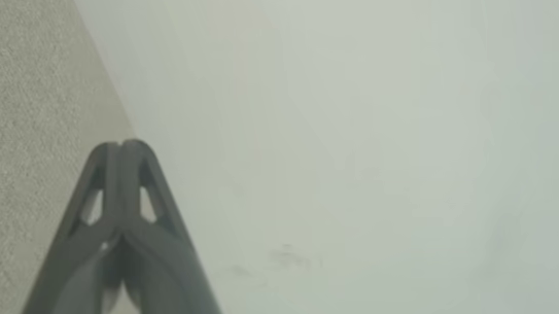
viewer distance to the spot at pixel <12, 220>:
230 mm
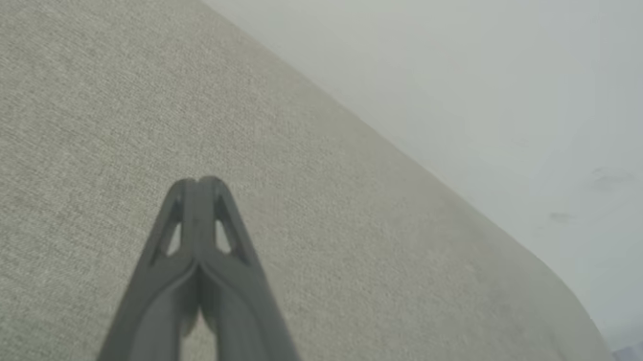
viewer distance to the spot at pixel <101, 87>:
241 mm
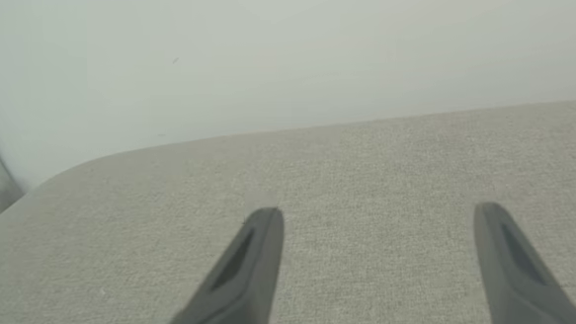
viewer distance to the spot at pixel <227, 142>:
538 mm
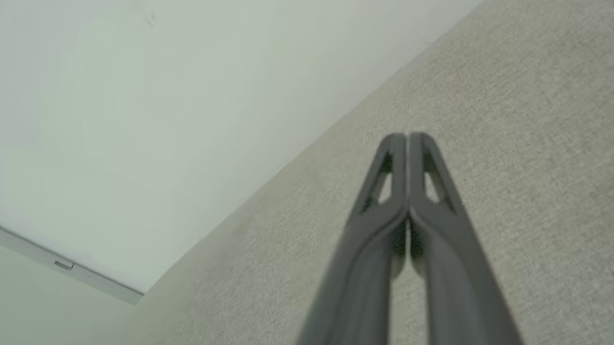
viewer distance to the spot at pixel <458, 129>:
295 mm
